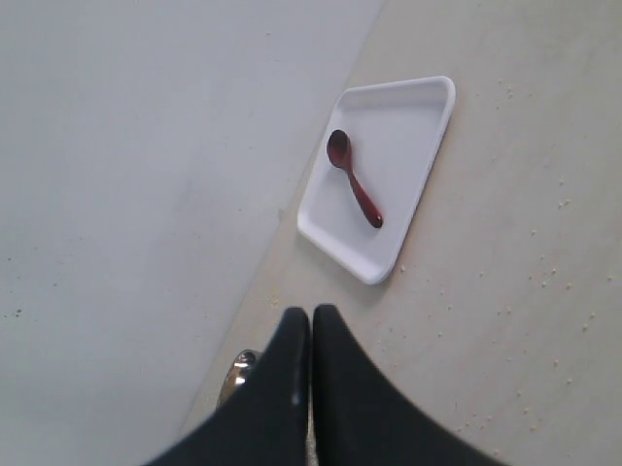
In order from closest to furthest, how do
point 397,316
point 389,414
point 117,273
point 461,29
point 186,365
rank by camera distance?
point 389,414
point 397,316
point 461,29
point 117,273
point 186,365

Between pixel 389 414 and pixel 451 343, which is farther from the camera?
pixel 451 343

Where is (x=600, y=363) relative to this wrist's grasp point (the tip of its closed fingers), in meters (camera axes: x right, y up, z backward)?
(0.144, -0.042, -0.118)

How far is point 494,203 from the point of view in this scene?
33.7cm

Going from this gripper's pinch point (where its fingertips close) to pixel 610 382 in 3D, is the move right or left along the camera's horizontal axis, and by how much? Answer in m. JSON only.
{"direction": "right", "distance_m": 0.145}

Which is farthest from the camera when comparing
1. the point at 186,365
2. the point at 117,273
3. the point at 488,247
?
the point at 186,365

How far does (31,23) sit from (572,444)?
24.85 inches

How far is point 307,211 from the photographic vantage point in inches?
25.06

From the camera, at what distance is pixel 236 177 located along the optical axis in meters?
0.687

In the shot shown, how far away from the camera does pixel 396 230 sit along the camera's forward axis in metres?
0.435

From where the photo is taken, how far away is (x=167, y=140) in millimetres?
640

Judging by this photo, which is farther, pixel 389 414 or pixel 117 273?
pixel 117 273

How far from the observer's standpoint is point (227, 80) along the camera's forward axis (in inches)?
24.44

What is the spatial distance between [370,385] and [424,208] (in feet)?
1.121

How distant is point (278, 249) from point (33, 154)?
13.43 inches

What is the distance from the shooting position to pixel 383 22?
618mm

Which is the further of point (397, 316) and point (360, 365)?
point (397, 316)

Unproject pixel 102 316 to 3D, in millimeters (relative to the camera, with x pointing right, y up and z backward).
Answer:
(-317, -160, -744)

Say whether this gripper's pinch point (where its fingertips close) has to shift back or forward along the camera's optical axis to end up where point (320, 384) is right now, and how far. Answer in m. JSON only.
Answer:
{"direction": "back", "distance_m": 0.033}

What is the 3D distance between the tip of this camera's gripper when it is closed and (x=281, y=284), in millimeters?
531

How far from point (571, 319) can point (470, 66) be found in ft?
0.788

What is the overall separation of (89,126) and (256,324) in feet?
1.130

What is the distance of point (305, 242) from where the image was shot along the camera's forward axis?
619 mm

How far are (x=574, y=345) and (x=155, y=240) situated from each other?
582 mm

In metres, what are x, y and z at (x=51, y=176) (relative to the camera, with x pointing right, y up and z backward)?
(-0.333, 0.048, -0.627)

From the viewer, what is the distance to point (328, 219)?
57.6 cm

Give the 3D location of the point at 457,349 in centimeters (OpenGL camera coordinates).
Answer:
(10.0, -9.2, -32.4)
